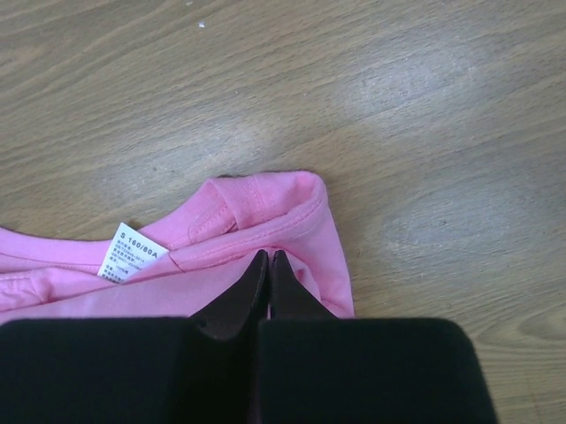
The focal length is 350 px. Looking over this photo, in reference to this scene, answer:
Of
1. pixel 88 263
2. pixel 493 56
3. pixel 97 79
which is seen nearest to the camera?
pixel 493 56

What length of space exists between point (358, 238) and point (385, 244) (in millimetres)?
13

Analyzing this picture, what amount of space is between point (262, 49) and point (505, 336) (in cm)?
18.5

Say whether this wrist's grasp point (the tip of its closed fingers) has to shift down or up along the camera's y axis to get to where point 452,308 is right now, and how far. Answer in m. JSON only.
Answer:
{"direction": "down", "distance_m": 0.028}

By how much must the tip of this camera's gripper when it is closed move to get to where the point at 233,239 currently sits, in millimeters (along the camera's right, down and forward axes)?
(-20, -6, 27)

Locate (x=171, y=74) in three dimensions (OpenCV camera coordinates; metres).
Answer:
(-0.056, -0.068, 0.168)

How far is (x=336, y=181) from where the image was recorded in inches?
6.63

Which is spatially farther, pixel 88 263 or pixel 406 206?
pixel 88 263

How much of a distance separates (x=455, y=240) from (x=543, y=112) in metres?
0.068

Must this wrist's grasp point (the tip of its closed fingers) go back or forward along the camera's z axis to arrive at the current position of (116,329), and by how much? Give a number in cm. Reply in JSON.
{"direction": "back", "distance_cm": 11.5}

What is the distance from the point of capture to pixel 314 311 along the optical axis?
3.35 inches

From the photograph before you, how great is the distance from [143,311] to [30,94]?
128 mm

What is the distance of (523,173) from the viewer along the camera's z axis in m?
0.157

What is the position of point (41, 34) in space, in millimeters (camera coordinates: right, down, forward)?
(-122, -90, 172)

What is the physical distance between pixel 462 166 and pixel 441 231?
0.032 m

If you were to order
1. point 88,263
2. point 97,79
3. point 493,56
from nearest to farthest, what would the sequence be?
point 493,56, point 97,79, point 88,263

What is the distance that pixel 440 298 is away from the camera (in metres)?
0.174

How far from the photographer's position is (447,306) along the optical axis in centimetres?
17.5

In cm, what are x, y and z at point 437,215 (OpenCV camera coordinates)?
(7.3, 0.1, 16.6)

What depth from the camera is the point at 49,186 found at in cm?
18.9

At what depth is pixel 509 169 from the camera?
157 millimetres

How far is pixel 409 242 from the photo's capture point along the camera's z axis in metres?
0.170

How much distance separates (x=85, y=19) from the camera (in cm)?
16.7

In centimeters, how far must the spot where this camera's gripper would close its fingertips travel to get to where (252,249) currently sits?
3.0

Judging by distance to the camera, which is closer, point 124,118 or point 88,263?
point 124,118

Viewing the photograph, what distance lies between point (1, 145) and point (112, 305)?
10.6 centimetres
